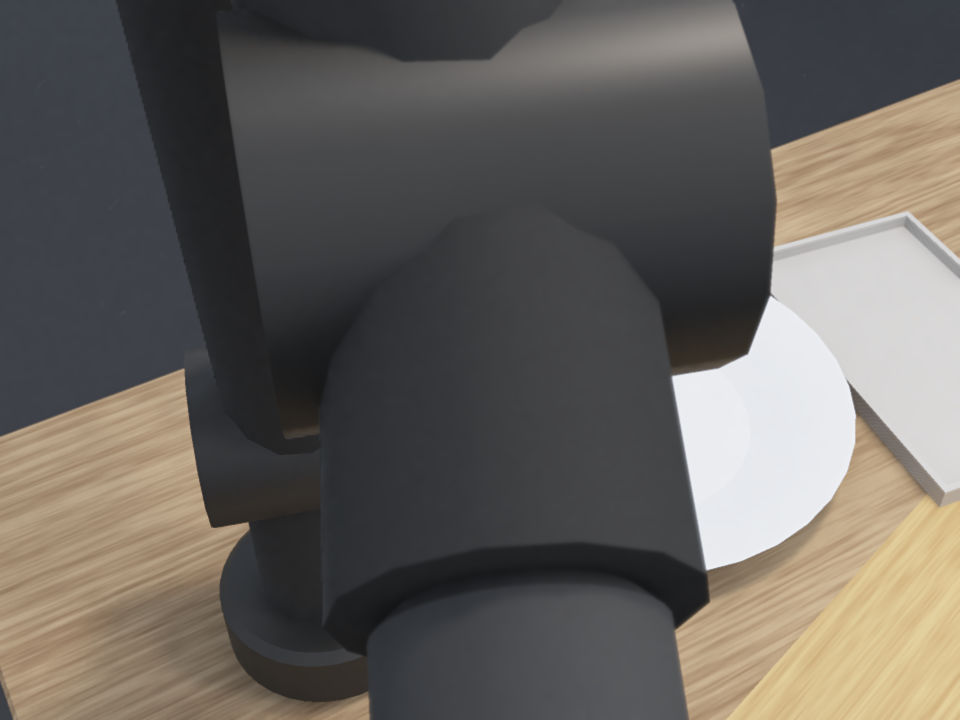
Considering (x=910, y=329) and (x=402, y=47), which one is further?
(x=910, y=329)

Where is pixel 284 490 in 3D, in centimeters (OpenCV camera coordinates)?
(-7.0, 4.7, 43.8)

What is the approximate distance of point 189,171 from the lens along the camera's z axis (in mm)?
313

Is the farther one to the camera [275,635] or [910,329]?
[910,329]

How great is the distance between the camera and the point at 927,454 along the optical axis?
2.021 feet

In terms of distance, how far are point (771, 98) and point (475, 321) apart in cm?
198.2

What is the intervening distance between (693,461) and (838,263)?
0.189 meters

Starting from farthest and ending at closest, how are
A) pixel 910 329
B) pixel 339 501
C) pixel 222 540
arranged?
pixel 910 329
pixel 222 540
pixel 339 501

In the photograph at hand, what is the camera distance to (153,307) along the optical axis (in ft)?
5.457

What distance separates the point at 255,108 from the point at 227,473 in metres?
0.282

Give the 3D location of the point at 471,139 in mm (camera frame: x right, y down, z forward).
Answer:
(-1, -30, 165)

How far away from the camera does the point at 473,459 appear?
0.148 metres

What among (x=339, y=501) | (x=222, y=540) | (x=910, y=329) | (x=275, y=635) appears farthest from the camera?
(x=910, y=329)

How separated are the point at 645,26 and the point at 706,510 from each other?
43.8cm

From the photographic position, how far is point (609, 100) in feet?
0.554

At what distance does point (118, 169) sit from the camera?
6.238 feet

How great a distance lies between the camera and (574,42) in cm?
17.2

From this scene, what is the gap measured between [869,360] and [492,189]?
0.543 m

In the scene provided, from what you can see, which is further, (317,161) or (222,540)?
(222,540)

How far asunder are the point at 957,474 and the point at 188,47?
18.31 inches

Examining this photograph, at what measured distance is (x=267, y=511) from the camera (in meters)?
0.446

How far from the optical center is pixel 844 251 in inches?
28.92

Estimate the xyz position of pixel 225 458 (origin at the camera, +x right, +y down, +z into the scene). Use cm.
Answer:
(-8.9, 3.4, 42.8)
